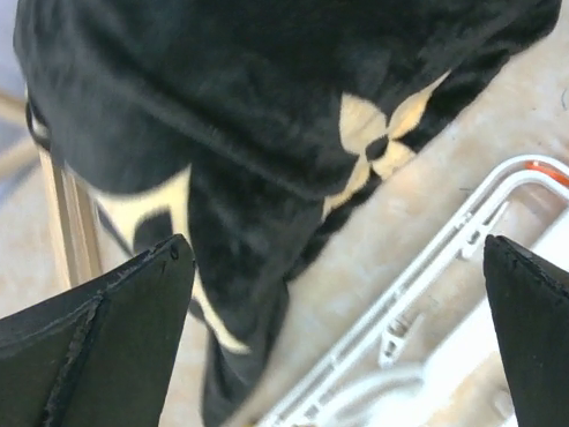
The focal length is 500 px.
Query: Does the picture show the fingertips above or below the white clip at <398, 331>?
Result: above
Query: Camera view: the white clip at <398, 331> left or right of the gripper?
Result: right
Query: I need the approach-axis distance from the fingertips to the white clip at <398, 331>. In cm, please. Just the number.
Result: 8.2
